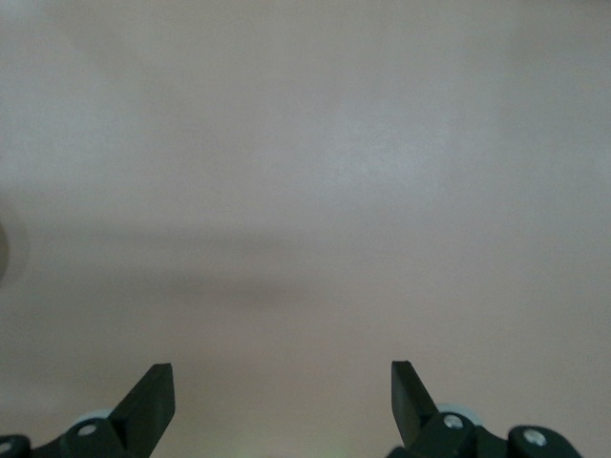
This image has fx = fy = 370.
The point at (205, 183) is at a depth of 0.651 metres.
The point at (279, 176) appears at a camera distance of 0.648 metres.
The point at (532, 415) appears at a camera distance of 0.691 metres.
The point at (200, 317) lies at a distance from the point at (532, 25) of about 0.764 metres.
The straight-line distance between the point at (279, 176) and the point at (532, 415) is 0.650 metres.
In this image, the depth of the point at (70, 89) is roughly 0.636 metres.
